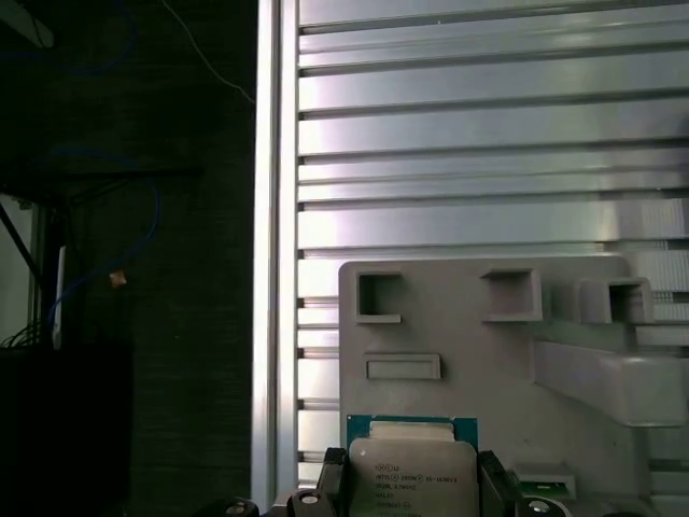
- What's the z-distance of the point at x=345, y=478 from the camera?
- 12.3 cm.
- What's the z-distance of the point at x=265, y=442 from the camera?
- 33.2 cm.
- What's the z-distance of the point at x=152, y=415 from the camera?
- 120.1 cm.
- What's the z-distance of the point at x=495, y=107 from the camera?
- 34.5 cm.
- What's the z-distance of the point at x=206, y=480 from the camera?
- 115.5 cm.
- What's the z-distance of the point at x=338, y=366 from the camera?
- 33.4 cm.
